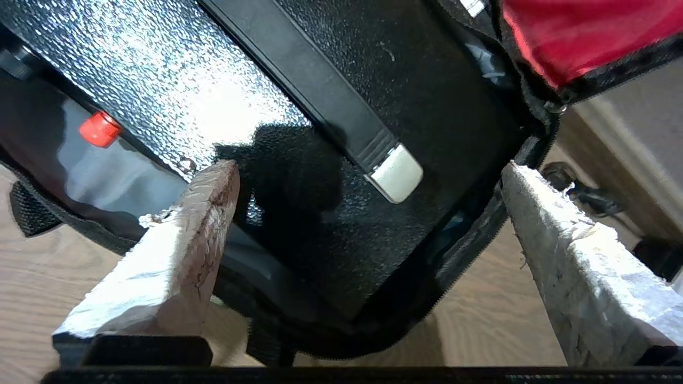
I'd like the distance from the camera to the spot at (x=610, y=302).
1. 70 mm
2. 137 mm
3. 531 mm
4. 270 mm
=> 1.
Taking depth into account, what's the distance between the spot at (x=610, y=302) and the spot at (x=455, y=343)?
1. 619 mm
2. 384 mm
=> 2.
Which one is more in the foreground, the spot at (x=587, y=243) or the spot at (x=444, y=118)?
1. the spot at (x=587, y=243)
2. the spot at (x=444, y=118)
=> 1.
In three-dimensional space, how far apart are the spot at (x=467, y=183) and the spot at (x=76, y=195)?
1. 212 mm
2. 108 mm
3. 55 mm
=> 1.
